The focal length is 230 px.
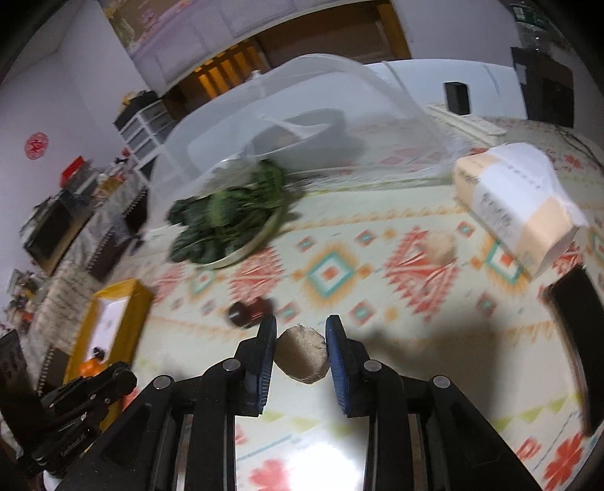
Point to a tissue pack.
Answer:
(519, 209)

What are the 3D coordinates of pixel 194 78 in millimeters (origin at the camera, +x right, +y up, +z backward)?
(-719, 1257, -1105)

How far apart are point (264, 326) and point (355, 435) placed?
0.373 feet

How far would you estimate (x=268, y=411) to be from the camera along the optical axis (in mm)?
165

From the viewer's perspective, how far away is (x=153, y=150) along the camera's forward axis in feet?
3.886

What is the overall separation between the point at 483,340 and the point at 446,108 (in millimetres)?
471

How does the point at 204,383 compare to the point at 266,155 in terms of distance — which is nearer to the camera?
the point at 204,383

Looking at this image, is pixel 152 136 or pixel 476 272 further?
pixel 152 136

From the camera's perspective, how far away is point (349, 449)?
0.124 m

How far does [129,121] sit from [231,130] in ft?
4.320

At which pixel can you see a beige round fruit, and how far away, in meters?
[301,356], 0.107 meters

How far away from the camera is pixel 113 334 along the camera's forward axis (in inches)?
12.77

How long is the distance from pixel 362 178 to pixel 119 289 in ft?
1.568

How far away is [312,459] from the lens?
0.127 m

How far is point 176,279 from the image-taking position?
0.342m

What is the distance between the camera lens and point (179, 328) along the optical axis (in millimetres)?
270

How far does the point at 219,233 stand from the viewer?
0.300 meters

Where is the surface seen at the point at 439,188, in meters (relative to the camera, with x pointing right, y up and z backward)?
(0.181, 0.093, -0.247)

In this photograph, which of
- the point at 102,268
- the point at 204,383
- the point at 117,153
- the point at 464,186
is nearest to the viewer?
the point at 204,383
